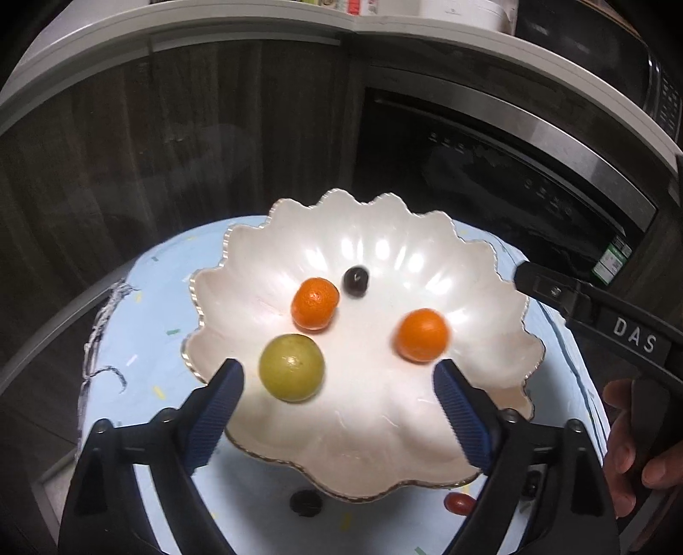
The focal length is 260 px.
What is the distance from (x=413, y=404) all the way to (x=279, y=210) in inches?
8.58

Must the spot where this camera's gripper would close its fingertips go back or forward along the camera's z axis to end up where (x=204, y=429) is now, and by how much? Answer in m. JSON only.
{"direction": "back", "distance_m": 0.063}

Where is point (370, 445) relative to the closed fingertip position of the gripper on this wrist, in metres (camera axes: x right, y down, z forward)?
(0.023, 0.076, 0.032)

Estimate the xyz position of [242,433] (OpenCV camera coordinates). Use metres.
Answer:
(-0.051, 0.076, 0.117)

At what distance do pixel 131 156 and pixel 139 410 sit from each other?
324 millimetres

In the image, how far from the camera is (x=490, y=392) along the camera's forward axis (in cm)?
17.4

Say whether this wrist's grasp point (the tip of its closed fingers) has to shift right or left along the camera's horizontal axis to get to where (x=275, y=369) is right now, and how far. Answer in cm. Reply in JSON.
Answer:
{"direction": "left", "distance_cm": 4.0}

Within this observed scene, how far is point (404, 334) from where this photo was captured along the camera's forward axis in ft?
0.673

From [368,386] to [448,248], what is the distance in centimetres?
16.8

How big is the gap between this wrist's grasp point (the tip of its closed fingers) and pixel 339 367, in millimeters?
84

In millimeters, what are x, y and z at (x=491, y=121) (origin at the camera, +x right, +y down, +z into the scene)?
(247, -273, 303)

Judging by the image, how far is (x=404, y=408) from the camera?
0.620 feet

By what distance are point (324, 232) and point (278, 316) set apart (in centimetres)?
10.2

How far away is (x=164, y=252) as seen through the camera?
0.282 meters

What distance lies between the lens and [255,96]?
32.8 cm

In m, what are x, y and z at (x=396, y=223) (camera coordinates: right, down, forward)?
(0.065, -0.075, 0.281)

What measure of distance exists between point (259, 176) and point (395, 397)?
44.1cm

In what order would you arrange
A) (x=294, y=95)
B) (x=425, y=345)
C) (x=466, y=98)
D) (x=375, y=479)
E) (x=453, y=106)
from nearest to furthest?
1. (x=375, y=479)
2. (x=425, y=345)
3. (x=466, y=98)
4. (x=453, y=106)
5. (x=294, y=95)

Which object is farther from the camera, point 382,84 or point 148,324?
point 382,84

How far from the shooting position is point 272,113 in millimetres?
376

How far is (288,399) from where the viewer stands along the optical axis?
171 millimetres

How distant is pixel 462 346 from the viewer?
0.227 metres

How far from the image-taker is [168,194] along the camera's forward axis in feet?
1.087

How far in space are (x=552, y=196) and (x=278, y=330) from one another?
17.48 inches

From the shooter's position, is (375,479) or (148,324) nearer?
(375,479)

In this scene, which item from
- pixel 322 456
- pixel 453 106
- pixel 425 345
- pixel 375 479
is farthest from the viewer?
pixel 453 106
